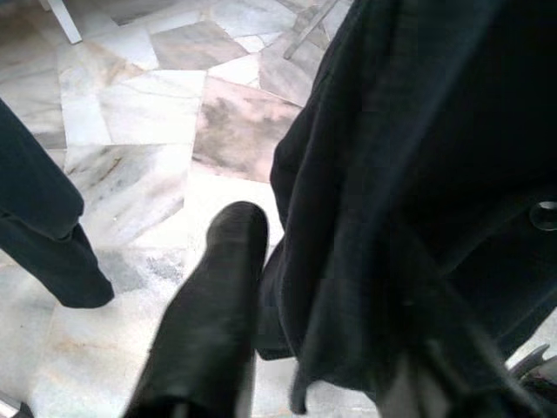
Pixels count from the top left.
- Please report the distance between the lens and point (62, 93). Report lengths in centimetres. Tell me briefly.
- Its depth is about 106.4cm.
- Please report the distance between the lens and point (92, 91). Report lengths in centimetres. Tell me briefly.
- Its depth is about 107.0cm.
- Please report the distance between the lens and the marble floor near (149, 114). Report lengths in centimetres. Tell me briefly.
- Its depth is about 102.7cm.
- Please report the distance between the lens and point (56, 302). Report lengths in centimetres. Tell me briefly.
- Its depth is about 75.3cm.
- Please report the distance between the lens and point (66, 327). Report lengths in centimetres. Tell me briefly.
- Its depth is about 73.0cm.
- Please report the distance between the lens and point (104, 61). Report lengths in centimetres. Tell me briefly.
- Its depth is about 114.1cm.
